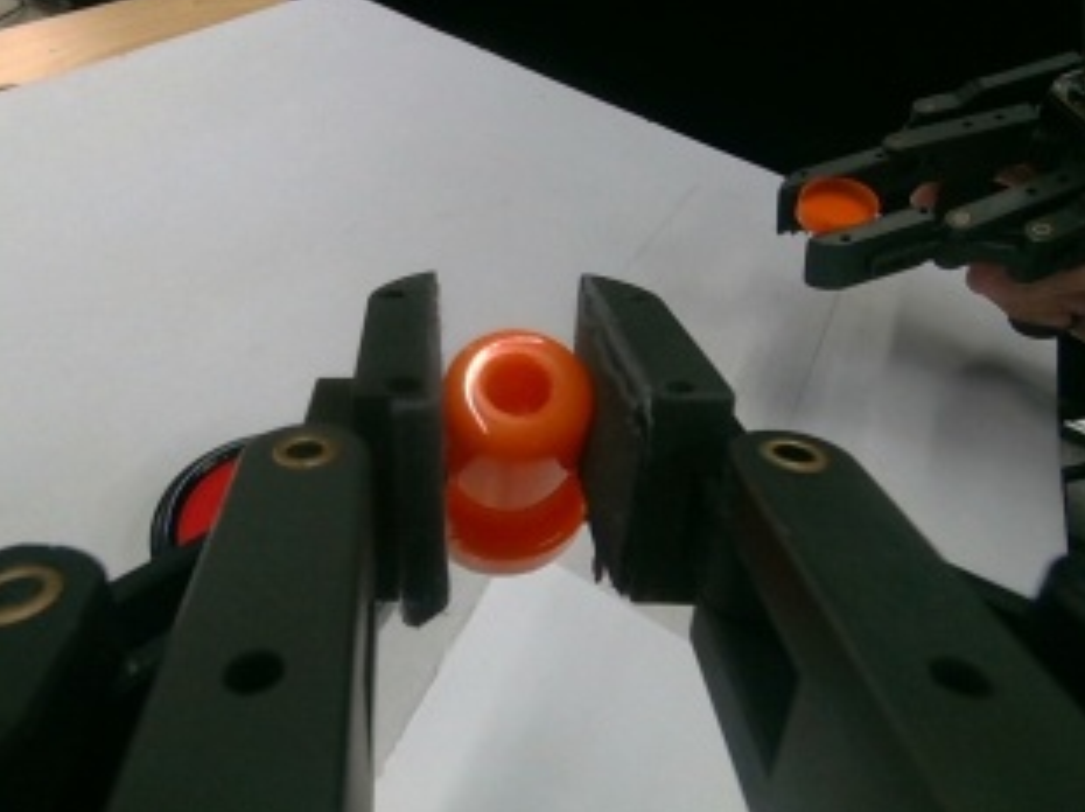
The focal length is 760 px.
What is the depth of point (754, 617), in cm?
7.5
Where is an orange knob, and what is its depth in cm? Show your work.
Position in the image: (519, 397)
Opposite edges: (518, 334), (518, 572)
Size in the image = 572 - 334 = 238 px
Physical size ≈ 3.2 cm
Distance = focal length · physical size / size in the image = 760 · 3.2 / 238 = 10.2 cm
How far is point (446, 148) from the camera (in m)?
0.404
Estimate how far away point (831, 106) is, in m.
0.516
